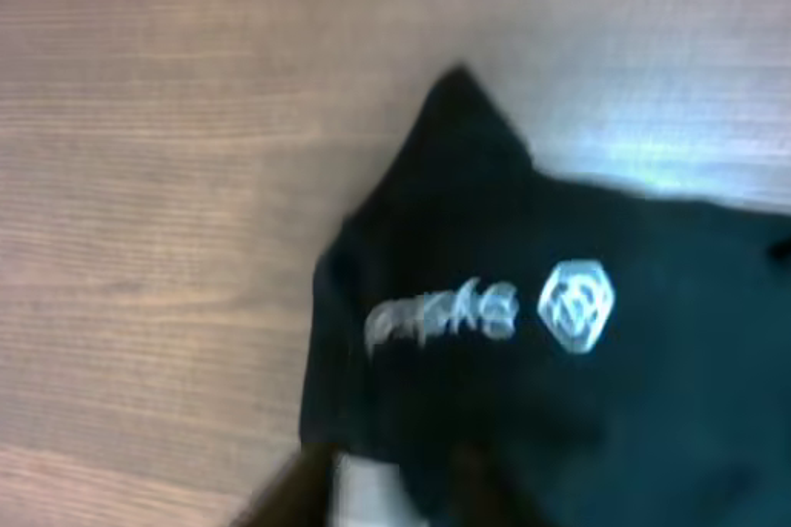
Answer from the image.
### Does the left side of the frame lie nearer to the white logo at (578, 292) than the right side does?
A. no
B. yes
A

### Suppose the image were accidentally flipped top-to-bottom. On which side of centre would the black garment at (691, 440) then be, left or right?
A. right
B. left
A

